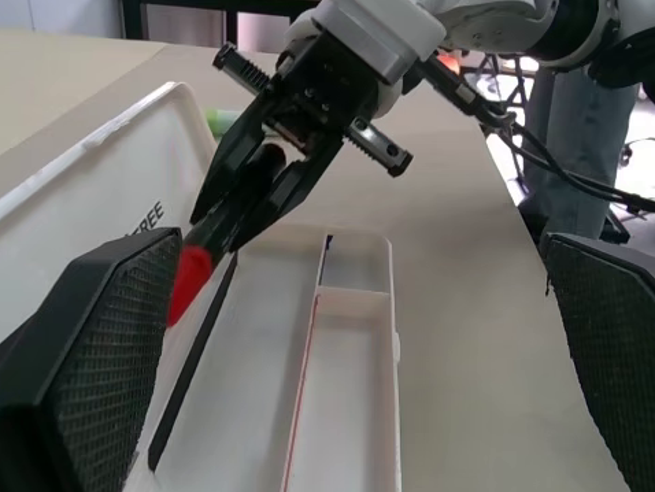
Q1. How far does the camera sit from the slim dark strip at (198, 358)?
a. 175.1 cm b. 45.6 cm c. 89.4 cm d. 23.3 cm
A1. d. 23.3 cm

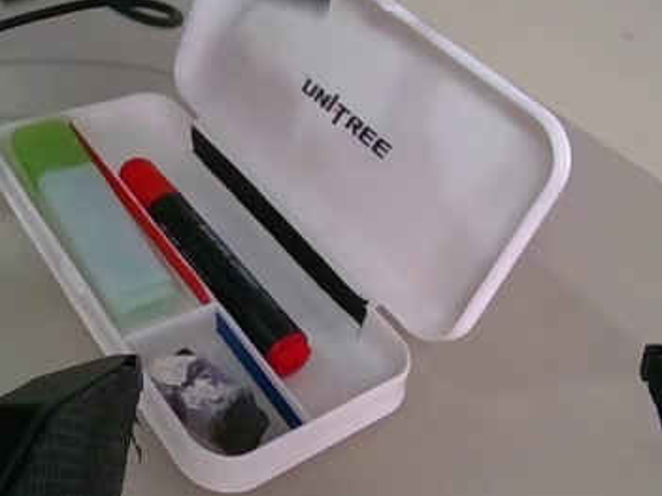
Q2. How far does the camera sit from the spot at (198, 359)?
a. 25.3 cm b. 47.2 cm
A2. a. 25.3 cm

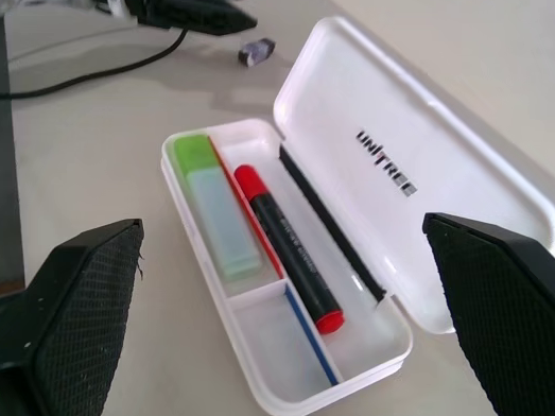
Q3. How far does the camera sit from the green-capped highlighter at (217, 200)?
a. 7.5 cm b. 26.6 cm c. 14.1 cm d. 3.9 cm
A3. b. 26.6 cm

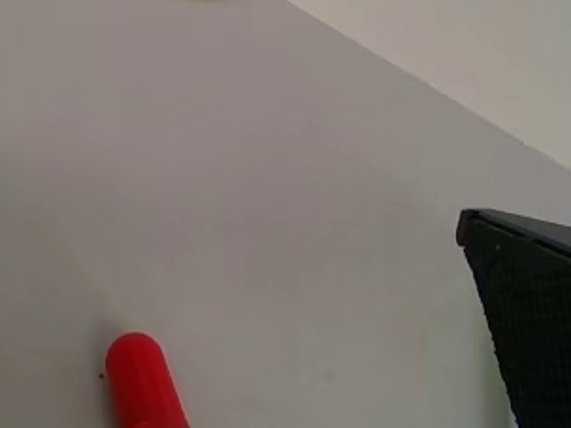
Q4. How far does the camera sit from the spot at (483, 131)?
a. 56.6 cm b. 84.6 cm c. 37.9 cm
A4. c. 37.9 cm

